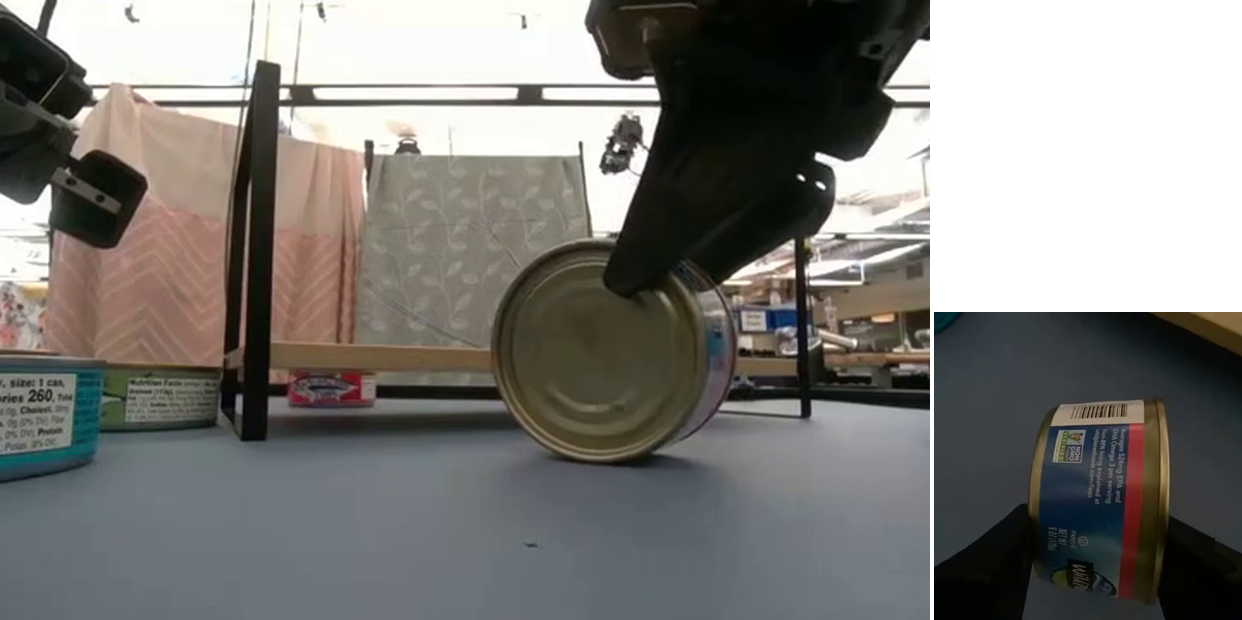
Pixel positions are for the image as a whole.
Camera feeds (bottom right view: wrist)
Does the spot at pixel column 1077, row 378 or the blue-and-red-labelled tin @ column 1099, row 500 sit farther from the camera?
spot at pixel column 1077, row 378
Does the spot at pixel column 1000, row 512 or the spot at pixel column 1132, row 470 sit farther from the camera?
spot at pixel column 1000, row 512
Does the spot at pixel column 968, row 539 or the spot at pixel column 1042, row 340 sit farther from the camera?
spot at pixel column 1042, row 340
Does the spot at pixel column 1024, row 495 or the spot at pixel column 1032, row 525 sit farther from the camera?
spot at pixel column 1024, row 495
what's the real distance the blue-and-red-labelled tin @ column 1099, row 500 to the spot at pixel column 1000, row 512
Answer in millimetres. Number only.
104
